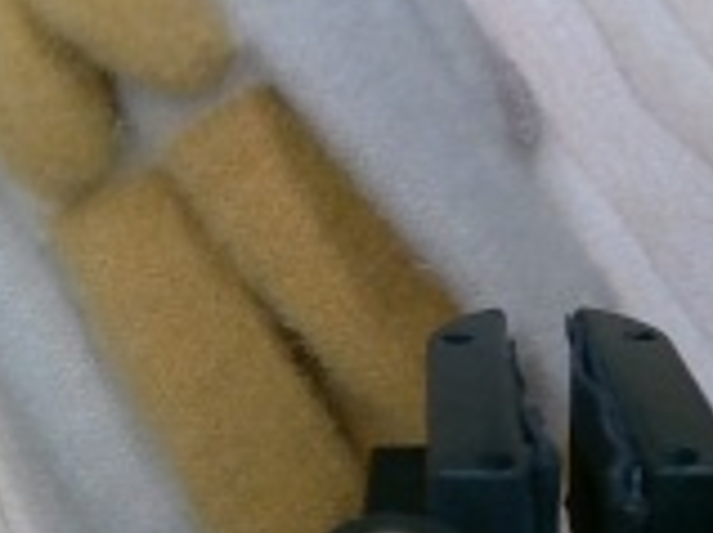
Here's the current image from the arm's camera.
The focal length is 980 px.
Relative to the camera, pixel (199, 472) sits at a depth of 12.3 centimetres.
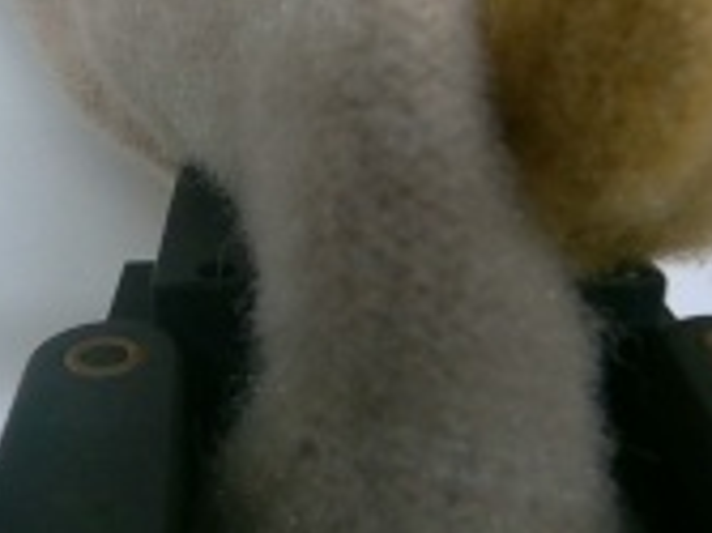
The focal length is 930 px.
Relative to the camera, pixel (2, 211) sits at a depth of 12.9 centimetres.
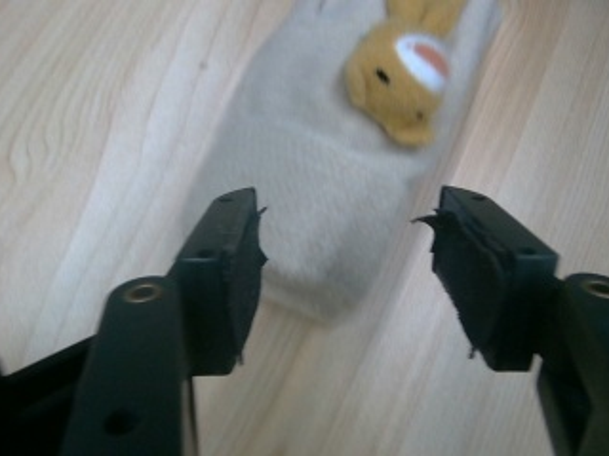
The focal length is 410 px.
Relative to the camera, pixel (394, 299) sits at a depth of 17.5 centimetres.
